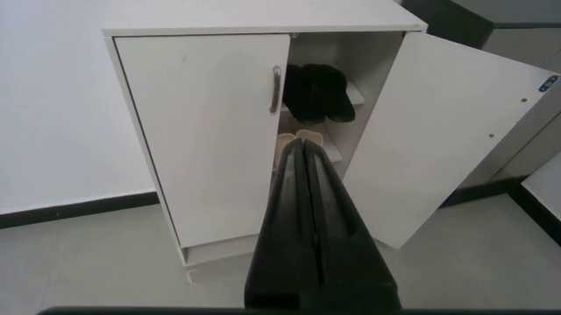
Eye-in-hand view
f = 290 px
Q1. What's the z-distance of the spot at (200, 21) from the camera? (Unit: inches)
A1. About 14.6 in from the camera.

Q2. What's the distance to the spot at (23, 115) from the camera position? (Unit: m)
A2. The spot at (23, 115) sits about 0.663 m away.

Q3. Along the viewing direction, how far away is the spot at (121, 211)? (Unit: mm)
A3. It's roughly 963 mm from the lens.

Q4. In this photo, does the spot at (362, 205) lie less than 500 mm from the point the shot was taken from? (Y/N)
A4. N.

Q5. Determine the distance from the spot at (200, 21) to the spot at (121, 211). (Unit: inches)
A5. Approximately 31.9 in.

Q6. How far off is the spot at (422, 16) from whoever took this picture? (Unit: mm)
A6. Depth: 668 mm.

